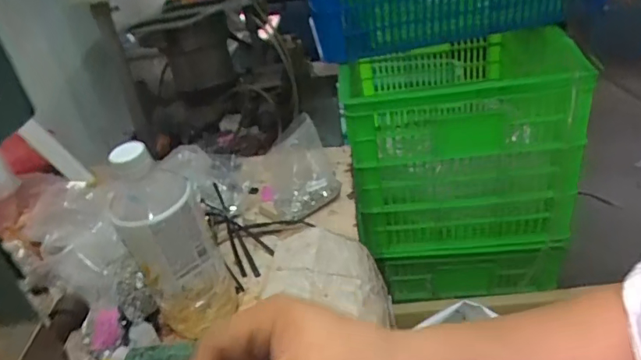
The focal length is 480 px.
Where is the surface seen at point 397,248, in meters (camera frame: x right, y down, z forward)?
(0.368, 0.331, 2.305)

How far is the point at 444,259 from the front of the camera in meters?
2.149

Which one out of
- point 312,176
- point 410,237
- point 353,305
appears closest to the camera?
point 353,305

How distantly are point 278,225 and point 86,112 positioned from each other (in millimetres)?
1176

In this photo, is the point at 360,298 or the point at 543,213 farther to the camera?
the point at 543,213

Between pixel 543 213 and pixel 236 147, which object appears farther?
pixel 236 147

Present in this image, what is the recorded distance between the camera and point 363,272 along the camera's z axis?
26.87 inches

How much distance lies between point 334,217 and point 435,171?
76.02 inches

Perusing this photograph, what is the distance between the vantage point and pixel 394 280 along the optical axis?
2286 mm

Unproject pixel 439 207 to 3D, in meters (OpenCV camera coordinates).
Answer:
(0.591, 0.137, 2.389)

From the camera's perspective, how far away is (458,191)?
2813 mm

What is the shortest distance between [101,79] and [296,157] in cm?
92.5

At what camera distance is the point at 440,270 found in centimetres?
216.8

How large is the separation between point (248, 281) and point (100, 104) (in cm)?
125.7

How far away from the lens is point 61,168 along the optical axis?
916 mm

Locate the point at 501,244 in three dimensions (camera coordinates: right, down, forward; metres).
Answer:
(0.783, 0.279, 2.088)

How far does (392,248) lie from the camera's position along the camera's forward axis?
2.319 meters

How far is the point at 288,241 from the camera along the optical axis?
0.772 m

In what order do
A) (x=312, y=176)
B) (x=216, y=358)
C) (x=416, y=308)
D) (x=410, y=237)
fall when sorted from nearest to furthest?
(x=216, y=358)
(x=312, y=176)
(x=416, y=308)
(x=410, y=237)

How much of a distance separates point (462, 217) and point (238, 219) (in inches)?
59.26

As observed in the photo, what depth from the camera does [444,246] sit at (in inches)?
84.65

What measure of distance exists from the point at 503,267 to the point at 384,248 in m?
0.556

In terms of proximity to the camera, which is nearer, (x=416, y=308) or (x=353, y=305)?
(x=353, y=305)
